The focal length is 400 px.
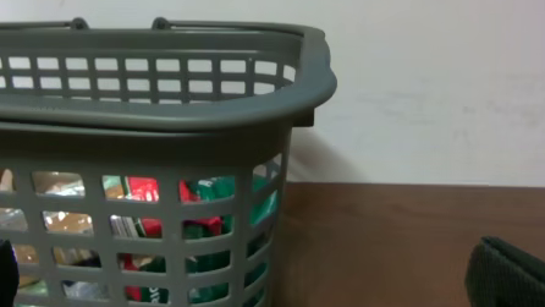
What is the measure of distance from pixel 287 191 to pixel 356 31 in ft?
0.886

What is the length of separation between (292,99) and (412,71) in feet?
1.622

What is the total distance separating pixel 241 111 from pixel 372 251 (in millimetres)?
416

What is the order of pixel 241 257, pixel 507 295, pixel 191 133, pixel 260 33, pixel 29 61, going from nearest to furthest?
pixel 507 295 → pixel 191 133 → pixel 241 257 → pixel 260 33 → pixel 29 61

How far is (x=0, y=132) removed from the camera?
159 millimetres

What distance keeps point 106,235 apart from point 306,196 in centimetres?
46.4

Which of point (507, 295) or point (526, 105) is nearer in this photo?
point (507, 295)

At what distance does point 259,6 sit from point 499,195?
18.70 inches

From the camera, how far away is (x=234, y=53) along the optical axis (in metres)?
0.403

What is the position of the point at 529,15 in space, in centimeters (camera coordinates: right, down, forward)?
(36.1, -19.4, 56.1)

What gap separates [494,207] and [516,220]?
38 mm

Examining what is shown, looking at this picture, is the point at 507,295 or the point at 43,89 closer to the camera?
the point at 507,295

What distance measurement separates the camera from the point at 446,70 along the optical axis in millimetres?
598

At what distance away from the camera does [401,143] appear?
65.1 cm

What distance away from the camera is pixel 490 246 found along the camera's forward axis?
0.300 ft

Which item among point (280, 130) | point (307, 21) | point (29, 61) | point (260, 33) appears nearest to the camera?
point (280, 130)

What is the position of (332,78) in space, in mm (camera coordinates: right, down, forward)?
(29, -36, 192)

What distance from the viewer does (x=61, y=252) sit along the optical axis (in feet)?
0.733

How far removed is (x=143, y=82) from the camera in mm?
447

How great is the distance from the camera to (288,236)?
54.2cm

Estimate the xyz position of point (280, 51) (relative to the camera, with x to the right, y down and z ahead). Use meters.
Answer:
(0.008, -0.102, 0.393)

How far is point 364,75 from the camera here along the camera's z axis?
0.604 meters
